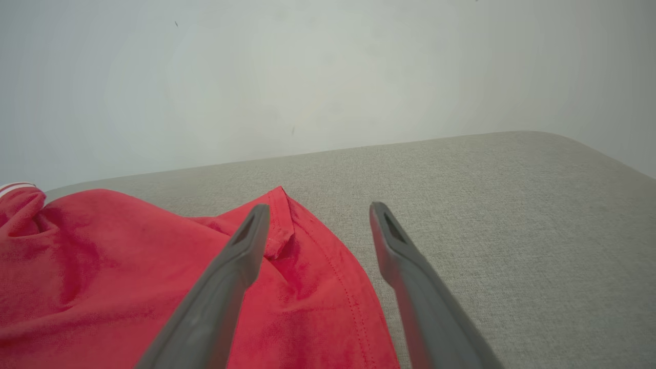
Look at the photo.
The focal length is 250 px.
Which one is deeper in the image, point column 195, row 87 or point column 439, row 195?
Point column 195, row 87

Depth check: which is nearer the camera, point column 259, row 244 or point column 565, row 309?
Point column 259, row 244

Please verify whether the lens is less than 89 millimeters from point column 508, row 302. Yes or no?
No

What distance separates point column 412, row 231 from the camera, in mm?
230 millimeters

what is distance of point column 393, row 179 to the camera
Answer in mm.
312 millimeters

